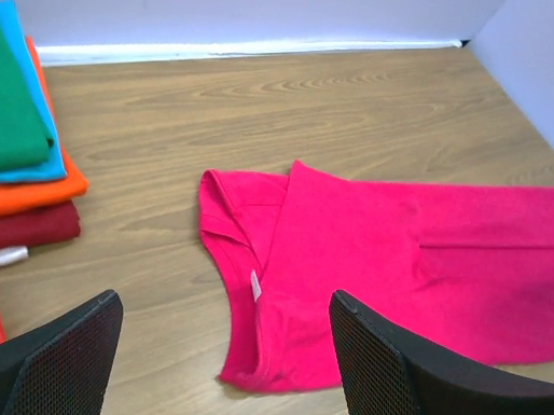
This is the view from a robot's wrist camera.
To be level with the collar at (x=240, y=305), the gripper must still advance 138mm.
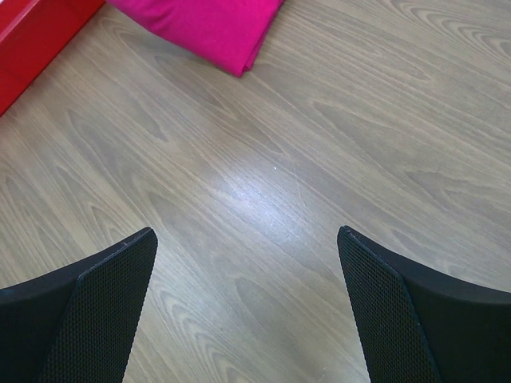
To be level with the pink t-shirt at (x=200, y=28), the gripper must still advance 336mm.
